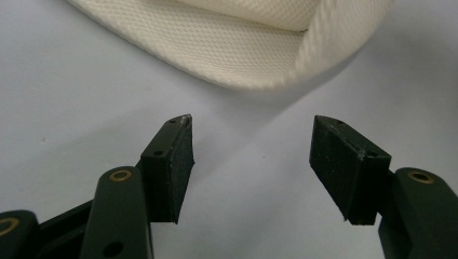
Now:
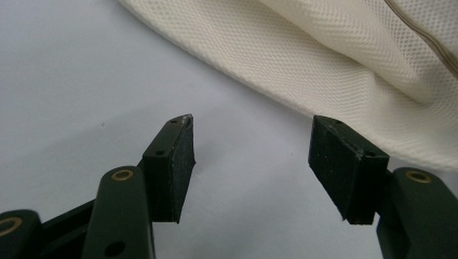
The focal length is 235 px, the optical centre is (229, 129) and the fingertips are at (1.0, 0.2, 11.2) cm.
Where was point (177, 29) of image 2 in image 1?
[130, 25]
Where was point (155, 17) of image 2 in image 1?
[104, 13]
